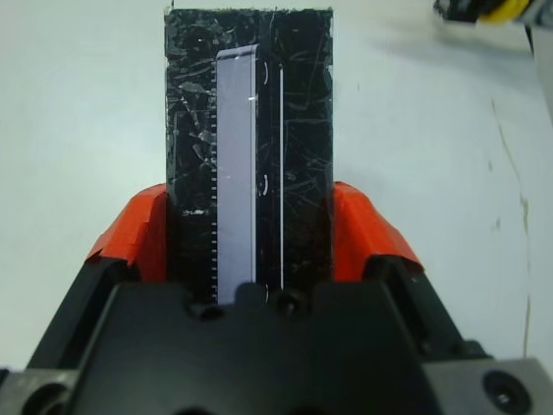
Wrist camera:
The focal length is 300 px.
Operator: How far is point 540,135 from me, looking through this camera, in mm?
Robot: Approximately 263 mm
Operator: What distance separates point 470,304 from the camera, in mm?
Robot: Approximately 186 mm
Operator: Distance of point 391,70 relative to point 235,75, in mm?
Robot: Approximately 230 mm
